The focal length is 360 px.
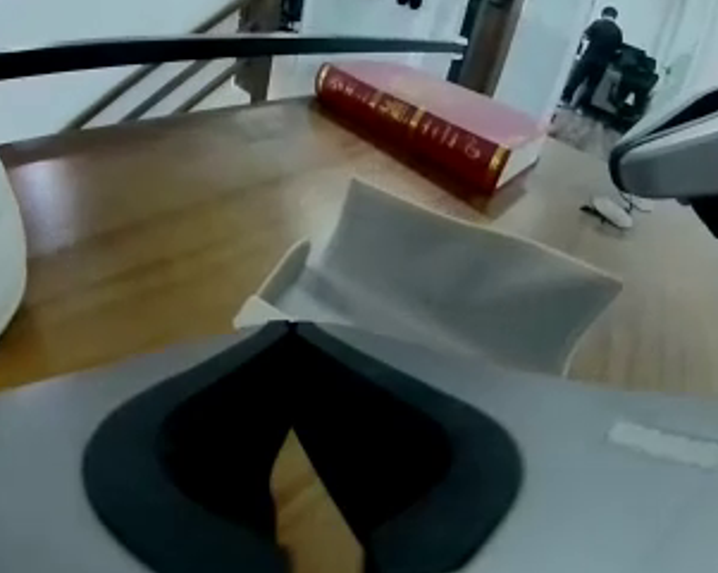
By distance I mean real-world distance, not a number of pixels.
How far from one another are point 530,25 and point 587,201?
323.7 cm

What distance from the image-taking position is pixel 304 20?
299.9cm

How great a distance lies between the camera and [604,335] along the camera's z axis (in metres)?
0.246

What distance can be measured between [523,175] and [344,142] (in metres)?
0.217

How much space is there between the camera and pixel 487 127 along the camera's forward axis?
1.154 feet

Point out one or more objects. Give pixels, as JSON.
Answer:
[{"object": "case", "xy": [461, 266]}]

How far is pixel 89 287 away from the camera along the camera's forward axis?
0.161 m

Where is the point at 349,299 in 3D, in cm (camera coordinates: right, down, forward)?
(-0.5, 0.7, 20.7)

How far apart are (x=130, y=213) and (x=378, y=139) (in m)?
0.275

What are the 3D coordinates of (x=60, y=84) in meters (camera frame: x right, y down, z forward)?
(-1.393, -0.847, 1.131)

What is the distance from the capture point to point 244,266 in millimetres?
207

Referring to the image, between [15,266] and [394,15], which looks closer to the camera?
[15,266]

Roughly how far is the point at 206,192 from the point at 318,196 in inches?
3.43

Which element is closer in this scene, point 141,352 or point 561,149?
point 141,352

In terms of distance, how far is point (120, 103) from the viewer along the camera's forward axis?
1.423m

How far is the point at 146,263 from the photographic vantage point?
184 mm

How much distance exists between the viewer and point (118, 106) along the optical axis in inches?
55.90

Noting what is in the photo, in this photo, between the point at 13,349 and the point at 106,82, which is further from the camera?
the point at 106,82
